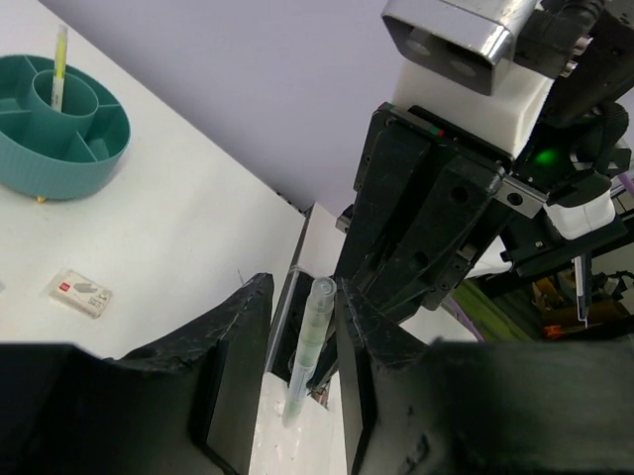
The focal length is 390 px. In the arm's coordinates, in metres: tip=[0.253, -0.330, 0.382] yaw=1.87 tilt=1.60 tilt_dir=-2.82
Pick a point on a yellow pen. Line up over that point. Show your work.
Yellow pen: at (62, 35)
Where the gripper would land: (60, 454)
Offset right in the picture ≈ -0.176 m
Offset up in the picture ≈ 0.338 m
Picture right, in the arm's axes = (cos(yaw), sin(yaw)) = (cos(1.87), sin(1.87)) = (-0.295, 0.956)
Picture up, in the arm's axes = (-sin(yaw), cos(yaw)) = (-0.956, -0.295)
Move = offset right × picture right + offset up × picture up = -0.176 × (-0.295, 0.956) + 0.338 × (-0.956, -0.295) = (-0.271, -0.268) m
Goal = tip + move = (0.253, -0.330) + (-0.271, -0.268) = (-0.018, -0.598) m
Distance to move = √((-0.271)² + (-0.268)²) = 0.381 m
Lined up already (within 0.02 m)? 0.381 ≥ 0.02, so no
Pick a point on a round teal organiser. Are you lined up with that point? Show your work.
Round teal organiser: at (38, 145)
Where the gripper would land: (60, 454)
Offset right in the picture ≈ -0.151 m
Offset up in the picture ≈ 0.271 m
Picture right, in the arm's axes = (cos(yaw), sin(yaw)) = (cos(1.87), sin(1.87)) = (-0.295, 0.956)
Picture up, in the arm's axes = (-sin(yaw), cos(yaw)) = (-0.956, -0.295)
Move = offset right × picture right + offset up × picture up = -0.151 × (-0.295, 0.956) + 0.271 × (-0.956, -0.295) = (-0.215, -0.224) m
Goal = tip + move = (0.253, -0.330) + (-0.215, -0.224) = (0.038, -0.554) m
Distance to move = √((-0.215)² + (-0.224)²) = 0.310 m
Lined up (within 0.02 m)? 0.310 ≥ 0.02, so no
